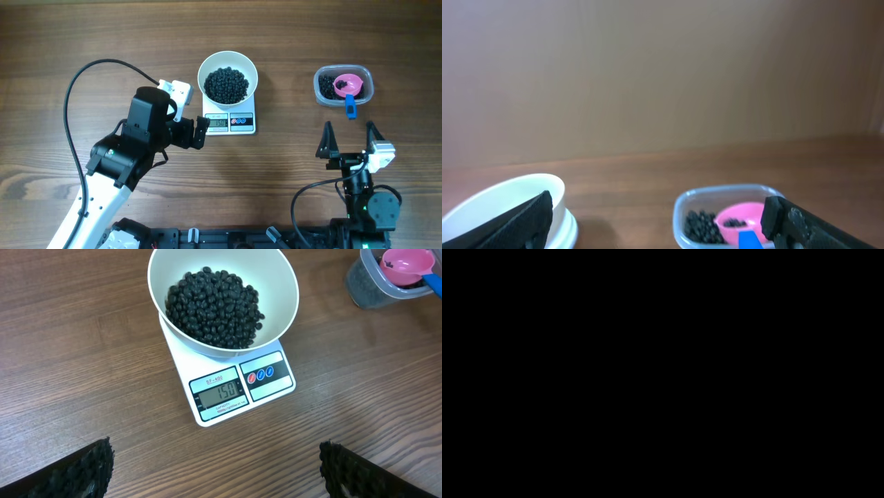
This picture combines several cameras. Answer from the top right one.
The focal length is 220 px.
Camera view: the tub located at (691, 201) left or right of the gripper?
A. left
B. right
B
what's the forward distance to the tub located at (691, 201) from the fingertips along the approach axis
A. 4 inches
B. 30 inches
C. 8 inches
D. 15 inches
C
